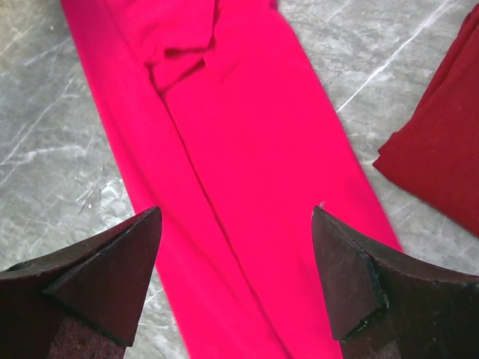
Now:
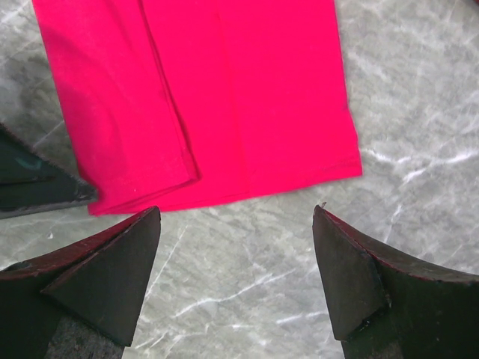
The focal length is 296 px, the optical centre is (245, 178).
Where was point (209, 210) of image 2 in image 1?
out of view
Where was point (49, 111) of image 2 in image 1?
hidden
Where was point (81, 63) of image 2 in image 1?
hidden
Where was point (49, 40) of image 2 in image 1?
hidden
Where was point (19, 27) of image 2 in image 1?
hidden
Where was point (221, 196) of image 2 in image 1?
out of view
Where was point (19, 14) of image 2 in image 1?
hidden
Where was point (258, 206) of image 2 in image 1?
out of view
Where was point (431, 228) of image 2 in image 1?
out of view
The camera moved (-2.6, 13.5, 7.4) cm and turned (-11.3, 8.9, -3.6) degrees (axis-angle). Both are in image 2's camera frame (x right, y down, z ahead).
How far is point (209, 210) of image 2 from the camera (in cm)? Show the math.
In image 1: out of view, so can't triangulate
Depth by eye ≈ 27.5 cm
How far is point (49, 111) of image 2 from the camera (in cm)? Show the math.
In image 1: hidden, so can't triangulate
Depth by eye ≈ 27.7 cm
